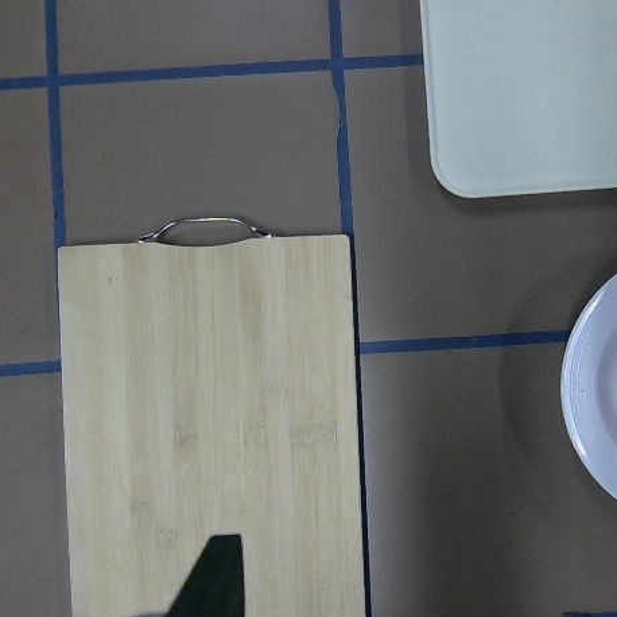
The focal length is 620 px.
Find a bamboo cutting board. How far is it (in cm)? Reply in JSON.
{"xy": [208, 431], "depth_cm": 51.8}
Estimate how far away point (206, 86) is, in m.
0.525
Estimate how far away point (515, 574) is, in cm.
52.5
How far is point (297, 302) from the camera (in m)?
0.518
